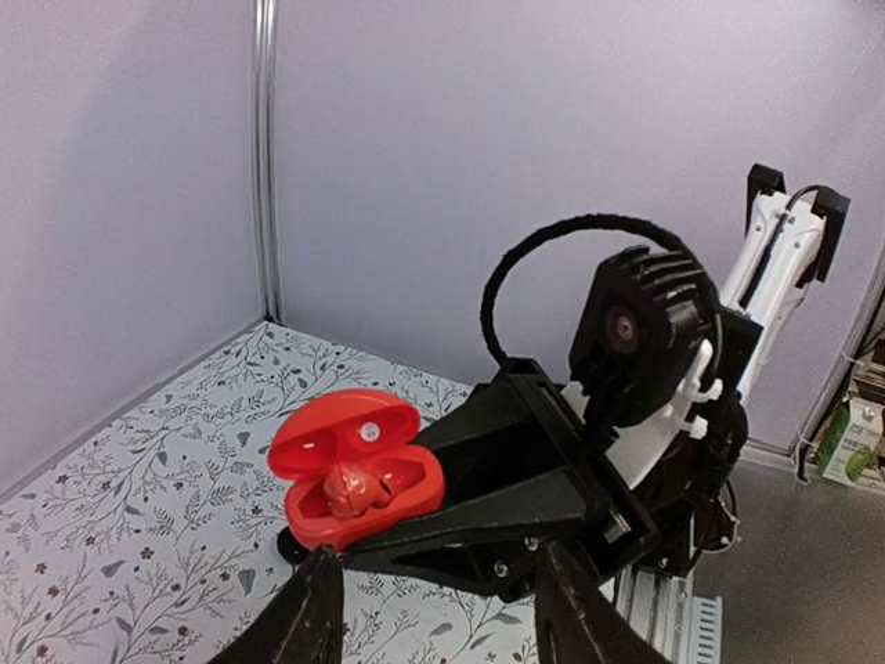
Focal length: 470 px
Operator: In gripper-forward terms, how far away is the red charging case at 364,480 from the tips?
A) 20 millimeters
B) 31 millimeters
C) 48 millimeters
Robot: B
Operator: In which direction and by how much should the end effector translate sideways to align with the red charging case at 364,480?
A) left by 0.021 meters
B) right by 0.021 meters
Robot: A
